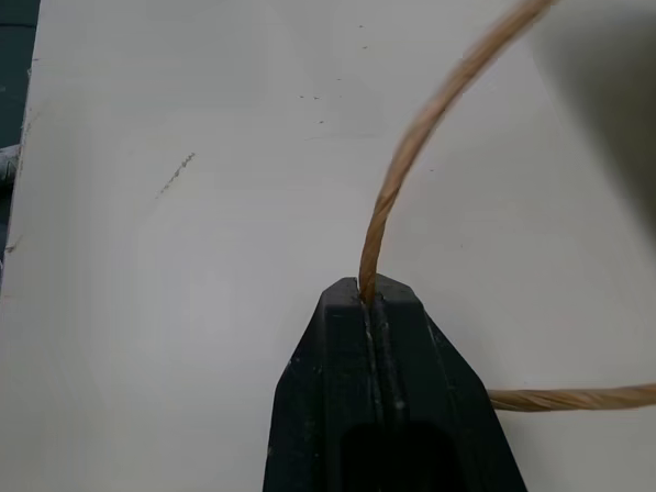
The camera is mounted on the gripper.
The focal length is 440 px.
Estimate how far the point at (x=112, y=397) lies from the point at (x=67, y=406) in the physical scene. [metres] Answer in a sentence.

My estimate is 0.010 m.

Estimate how far the point at (x=364, y=334) lies from the point at (x=51, y=211) in the physical scene. [metres] Answer in a sentence.

My estimate is 0.101 m.

Estimate how far the point at (x=606, y=188) lies from the point at (x=300, y=348) in the physical scene. [metres] Answer in a sentence.

My estimate is 0.105 m.

Camera distance of the point at (x=300, y=348), in metres? Answer in a sentence.

I'd estimate 0.073 m.

What's the range from the camera to the point at (x=82, y=209), in metres? Answer in a sentence.

I'd say 0.121 m.

Compare the depth of the point at (x=606, y=188) and the point at (x=364, y=334). Which is farther? Answer in a sentence.

The point at (x=606, y=188) is deeper.

nearer the camera? the point at (x=67, y=406) or the point at (x=51, y=211)
Tell me briefly.

The point at (x=67, y=406).

Looking at this photo, what's the depth of the point at (x=112, y=397), in metres? Tell me briefly.

Roughly 0.098 m.

